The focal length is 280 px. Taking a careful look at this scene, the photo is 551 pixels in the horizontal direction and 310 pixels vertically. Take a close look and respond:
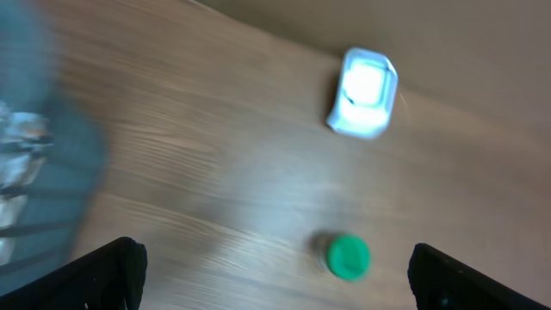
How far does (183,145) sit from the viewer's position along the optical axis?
0.468m

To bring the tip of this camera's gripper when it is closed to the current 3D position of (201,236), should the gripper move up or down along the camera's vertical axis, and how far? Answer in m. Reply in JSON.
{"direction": "down", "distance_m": 0.096}

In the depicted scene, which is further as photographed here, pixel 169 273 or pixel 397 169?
pixel 397 169

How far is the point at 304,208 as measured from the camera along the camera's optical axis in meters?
0.488

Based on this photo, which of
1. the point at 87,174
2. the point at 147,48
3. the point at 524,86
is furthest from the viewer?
the point at 524,86

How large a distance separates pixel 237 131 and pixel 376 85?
0.250m

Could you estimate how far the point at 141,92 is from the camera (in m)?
0.470

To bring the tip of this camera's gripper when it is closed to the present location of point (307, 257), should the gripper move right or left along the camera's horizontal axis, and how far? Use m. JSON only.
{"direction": "right", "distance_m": 0.054}

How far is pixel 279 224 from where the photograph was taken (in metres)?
0.475

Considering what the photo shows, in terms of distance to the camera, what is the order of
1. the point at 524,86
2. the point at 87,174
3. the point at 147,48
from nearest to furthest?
the point at 87,174 → the point at 147,48 → the point at 524,86

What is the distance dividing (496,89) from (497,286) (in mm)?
638

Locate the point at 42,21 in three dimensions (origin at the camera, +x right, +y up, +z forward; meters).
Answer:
(-0.390, 0.224, 0.461)

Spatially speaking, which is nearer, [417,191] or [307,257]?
[307,257]

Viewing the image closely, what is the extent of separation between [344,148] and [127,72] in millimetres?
404

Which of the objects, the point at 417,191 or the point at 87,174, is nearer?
the point at 87,174

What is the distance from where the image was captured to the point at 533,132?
0.612m

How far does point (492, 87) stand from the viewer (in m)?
0.543

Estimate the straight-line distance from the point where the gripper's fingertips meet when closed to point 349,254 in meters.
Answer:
0.343

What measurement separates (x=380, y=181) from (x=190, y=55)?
41.7 centimetres

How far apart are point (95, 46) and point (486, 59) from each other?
673 mm

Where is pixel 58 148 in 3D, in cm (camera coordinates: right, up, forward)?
(-31.4, 1.1, 39.9)

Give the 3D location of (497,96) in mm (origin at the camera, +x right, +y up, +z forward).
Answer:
(451, 121, 566)

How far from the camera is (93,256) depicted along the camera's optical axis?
7.6 centimetres

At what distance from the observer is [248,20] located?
53.1cm

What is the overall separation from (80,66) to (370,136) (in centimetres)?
52.3

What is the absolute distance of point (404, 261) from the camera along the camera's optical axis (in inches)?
19.90

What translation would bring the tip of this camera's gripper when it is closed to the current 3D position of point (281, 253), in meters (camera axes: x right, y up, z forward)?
(0.010, -0.130, 0.373)
